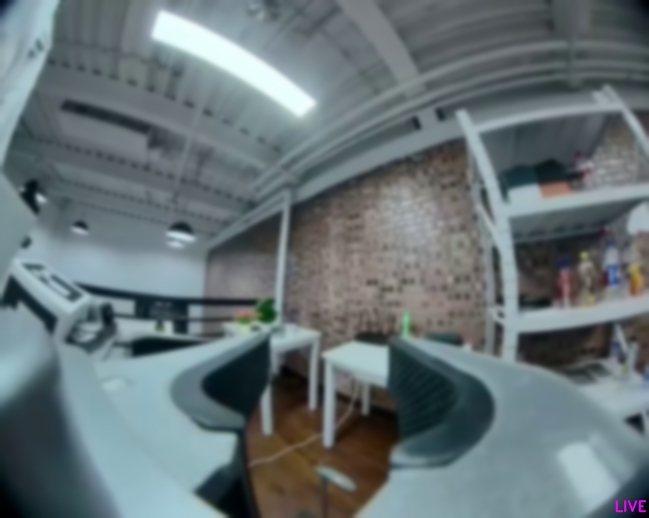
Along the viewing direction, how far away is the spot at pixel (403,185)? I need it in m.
1.42

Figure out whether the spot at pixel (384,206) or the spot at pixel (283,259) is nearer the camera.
spot at pixel (384,206)

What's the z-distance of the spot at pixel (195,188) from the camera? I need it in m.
2.79

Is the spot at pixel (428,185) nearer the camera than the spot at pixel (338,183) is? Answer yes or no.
Yes

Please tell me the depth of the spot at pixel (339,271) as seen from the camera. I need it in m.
1.79

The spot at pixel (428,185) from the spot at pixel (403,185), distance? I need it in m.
0.23

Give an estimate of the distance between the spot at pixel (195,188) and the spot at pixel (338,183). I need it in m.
2.78

